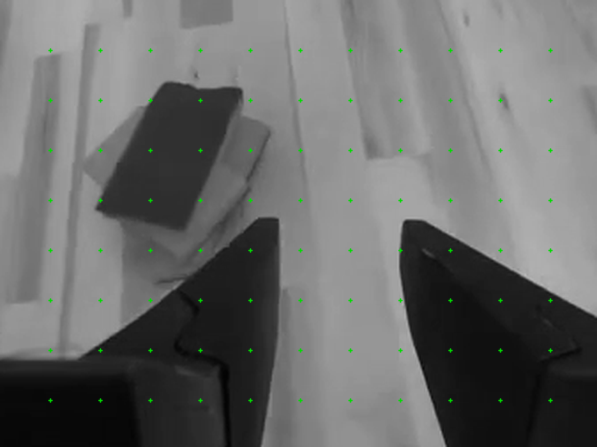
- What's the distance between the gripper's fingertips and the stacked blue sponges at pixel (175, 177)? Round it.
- 24 centimeters
